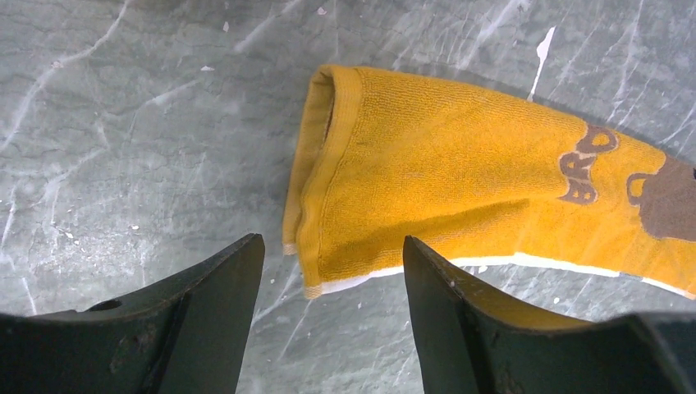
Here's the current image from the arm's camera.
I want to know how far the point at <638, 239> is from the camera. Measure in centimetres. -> Roughly 32.6 cm.
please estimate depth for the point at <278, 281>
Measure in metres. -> Roughly 0.212 m.
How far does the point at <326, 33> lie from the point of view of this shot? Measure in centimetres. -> Roughly 17.8 cm.
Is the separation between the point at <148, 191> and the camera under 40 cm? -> Yep.
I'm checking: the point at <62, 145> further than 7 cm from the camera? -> Yep.
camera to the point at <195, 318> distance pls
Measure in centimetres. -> Roughly 8.3 cm.
